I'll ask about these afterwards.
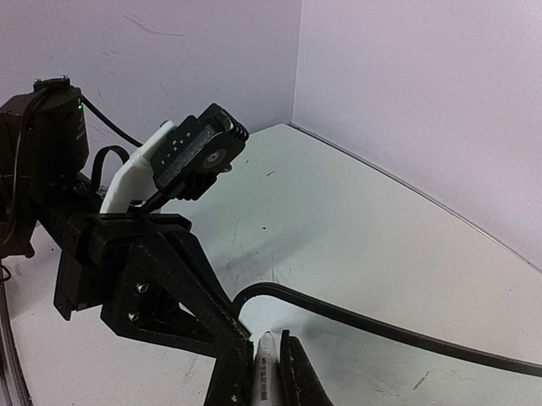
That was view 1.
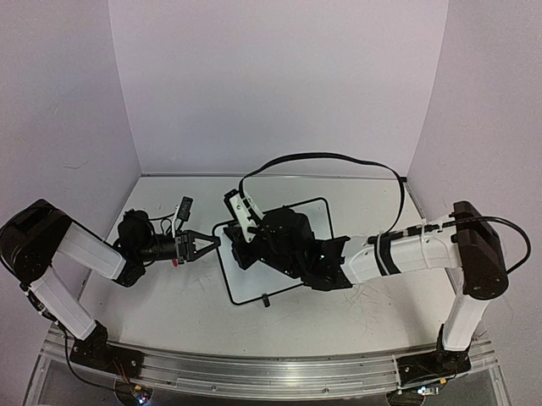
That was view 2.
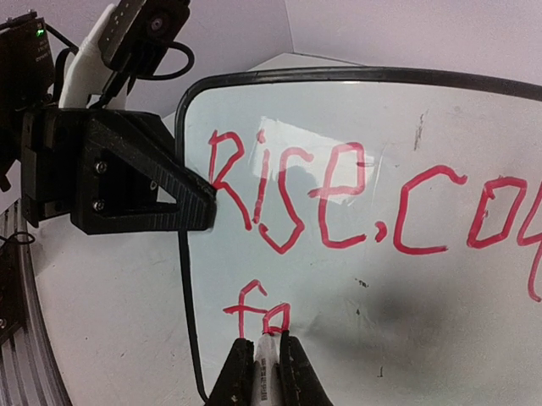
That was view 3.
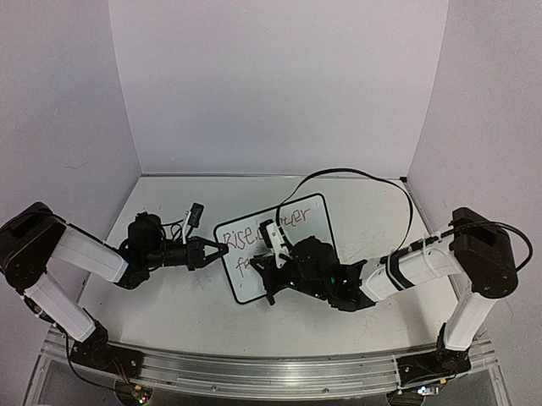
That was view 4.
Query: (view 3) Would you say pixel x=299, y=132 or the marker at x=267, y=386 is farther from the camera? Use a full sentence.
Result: Looking at pixel x=299, y=132 and the marker at x=267, y=386, the one further back is pixel x=299, y=132.
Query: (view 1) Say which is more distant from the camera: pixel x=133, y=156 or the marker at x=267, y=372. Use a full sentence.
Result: Given pixel x=133, y=156 and the marker at x=267, y=372, the farther one from the lens is pixel x=133, y=156.
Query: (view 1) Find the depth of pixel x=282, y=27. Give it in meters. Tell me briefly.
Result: In camera coordinates, pixel x=282, y=27 has a depth of 0.603 metres.
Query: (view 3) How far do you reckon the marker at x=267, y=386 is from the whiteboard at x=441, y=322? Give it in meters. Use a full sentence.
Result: The actual distance between the marker at x=267, y=386 and the whiteboard at x=441, y=322 is close to 0.075 metres.
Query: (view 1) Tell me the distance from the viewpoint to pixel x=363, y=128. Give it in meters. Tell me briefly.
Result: The distance between the lens and pixel x=363, y=128 is 0.632 metres.
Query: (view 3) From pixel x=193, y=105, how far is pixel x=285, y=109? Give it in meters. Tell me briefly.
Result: The distance of pixel x=193, y=105 from pixel x=285, y=109 is about 0.045 metres.
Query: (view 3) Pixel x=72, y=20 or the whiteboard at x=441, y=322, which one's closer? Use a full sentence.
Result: Of the whiteboard at x=441, y=322 and pixel x=72, y=20, the camera is closer to the whiteboard at x=441, y=322.
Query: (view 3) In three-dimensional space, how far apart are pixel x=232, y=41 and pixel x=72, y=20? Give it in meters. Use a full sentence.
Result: Measured in 3D, the distance from pixel x=232, y=41 to pixel x=72, y=20 is 0.353 metres.
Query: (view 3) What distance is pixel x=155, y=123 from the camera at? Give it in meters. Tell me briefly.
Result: Measured from the camera, pixel x=155, y=123 is 0.156 metres away.
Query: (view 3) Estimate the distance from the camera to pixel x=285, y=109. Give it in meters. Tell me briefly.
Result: The range from the camera to pixel x=285, y=109 is 0.108 metres.
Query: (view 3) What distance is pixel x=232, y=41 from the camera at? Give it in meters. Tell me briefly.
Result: The z-distance from the camera to pixel x=232, y=41 is 0.594 metres.
